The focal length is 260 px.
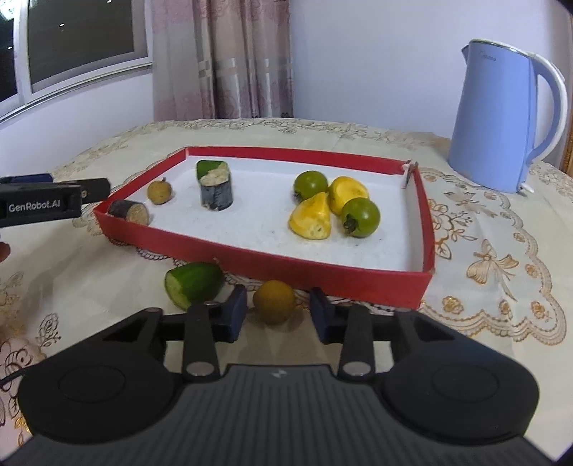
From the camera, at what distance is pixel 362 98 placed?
1.070 m

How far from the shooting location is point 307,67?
115.3cm

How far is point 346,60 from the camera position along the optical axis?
3.337 ft

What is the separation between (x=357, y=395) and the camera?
0.154 ft

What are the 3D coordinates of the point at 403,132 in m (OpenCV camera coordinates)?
(0.278, -0.210, 0.523)

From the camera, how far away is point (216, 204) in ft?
0.891

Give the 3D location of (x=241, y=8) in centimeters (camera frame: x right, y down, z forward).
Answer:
(-14.4, -86.9, 79.5)

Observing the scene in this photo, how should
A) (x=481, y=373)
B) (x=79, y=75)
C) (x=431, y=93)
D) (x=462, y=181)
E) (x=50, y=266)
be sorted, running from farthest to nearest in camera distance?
(x=431, y=93) → (x=79, y=75) → (x=462, y=181) → (x=50, y=266) → (x=481, y=373)

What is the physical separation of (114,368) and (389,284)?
5.90 inches

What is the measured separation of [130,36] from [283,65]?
0.738 metres

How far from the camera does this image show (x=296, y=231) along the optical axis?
23.2 cm

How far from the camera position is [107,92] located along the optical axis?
0.812 meters

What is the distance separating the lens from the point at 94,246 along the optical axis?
240 millimetres

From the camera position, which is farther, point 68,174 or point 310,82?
point 310,82

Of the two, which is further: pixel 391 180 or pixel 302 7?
pixel 302 7

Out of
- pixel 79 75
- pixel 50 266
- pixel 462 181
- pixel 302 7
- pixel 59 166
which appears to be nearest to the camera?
pixel 50 266

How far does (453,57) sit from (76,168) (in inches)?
51.15

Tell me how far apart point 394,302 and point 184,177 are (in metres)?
0.310

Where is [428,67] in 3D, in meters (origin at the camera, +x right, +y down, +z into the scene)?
(0.608, -0.645, 0.814)

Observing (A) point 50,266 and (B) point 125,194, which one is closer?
(A) point 50,266

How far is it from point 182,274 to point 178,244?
4.0 centimetres

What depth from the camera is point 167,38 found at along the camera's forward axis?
73.5 centimetres

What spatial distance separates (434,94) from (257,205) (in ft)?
3.350
